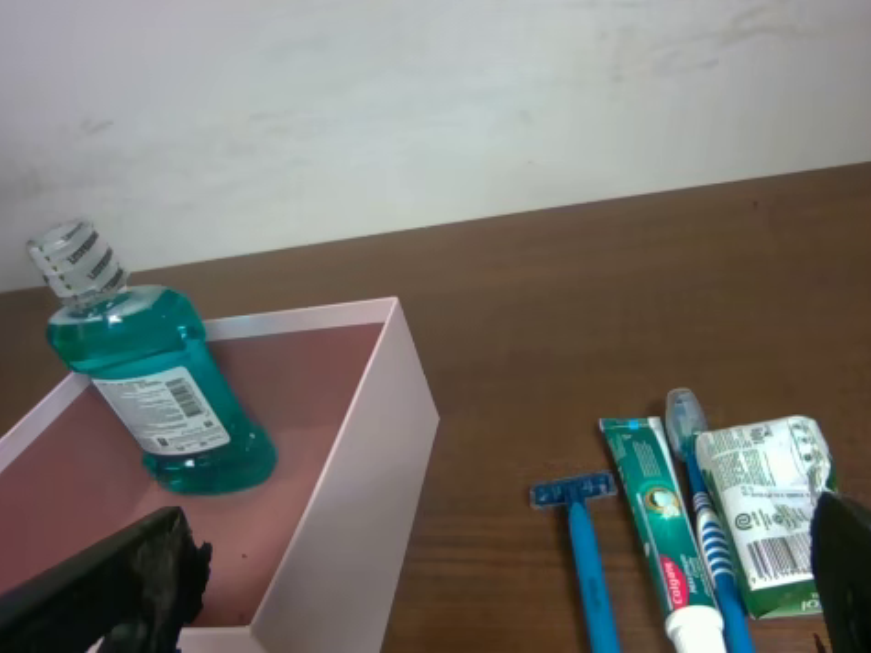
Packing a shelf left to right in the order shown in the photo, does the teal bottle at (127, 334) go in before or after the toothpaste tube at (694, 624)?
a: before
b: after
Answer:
a
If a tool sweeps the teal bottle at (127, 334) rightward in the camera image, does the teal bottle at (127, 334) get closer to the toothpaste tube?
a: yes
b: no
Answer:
a
